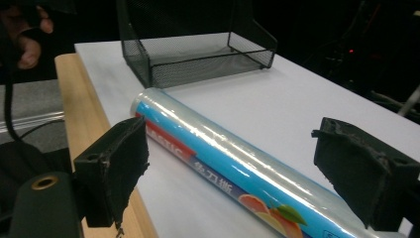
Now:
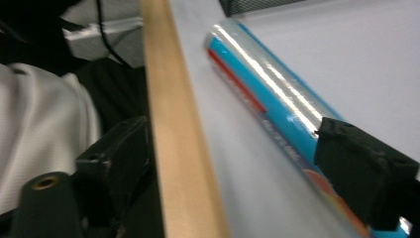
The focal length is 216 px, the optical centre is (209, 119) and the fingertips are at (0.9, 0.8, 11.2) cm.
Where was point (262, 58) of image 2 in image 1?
[188, 115]
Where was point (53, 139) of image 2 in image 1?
out of view
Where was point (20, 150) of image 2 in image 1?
out of view
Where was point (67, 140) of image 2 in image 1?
out of view
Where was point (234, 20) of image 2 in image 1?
[157, 89]
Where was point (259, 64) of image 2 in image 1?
[185, 120]
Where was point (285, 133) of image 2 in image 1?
[216, 168]
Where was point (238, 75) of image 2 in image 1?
[167, 130]
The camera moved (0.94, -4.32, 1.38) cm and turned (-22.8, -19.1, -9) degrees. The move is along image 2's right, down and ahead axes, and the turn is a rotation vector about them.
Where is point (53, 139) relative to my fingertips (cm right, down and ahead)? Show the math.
In image 1: out of view, so can't triangulate
Depth: about 23.1 cm
Right of the camera = (x - centre x) * depth / focal length = (53 - 209) * 23.1 / 216 = -16.7 cm
Down from the camera = (y - centre y) * depth / focal length = (139 - 119) * 23.1 / 216 = 2.1 cm
From the fingertips = (right, down, depth) - fingertips = (-16.7, 2.1, 23.1) - (0.9, 0.8, 11.2) = (-17.6, 1.3, 11.9) cm
Between the fingers? no
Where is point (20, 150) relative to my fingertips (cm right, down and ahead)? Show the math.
In image 1: out of view, so can't triangulate
Depth: about 21.0 cm
Right of the camera: about -18.6 cm
Down from the camera: about 3.0 cm
From the fingertips = (right, down, depth) - fingertips = (-18.6, 3.0, 21.0) - (0.9, 0.8, 11.2) = (-19.5, 2.2, 9.8) cm
Between the fingers? no
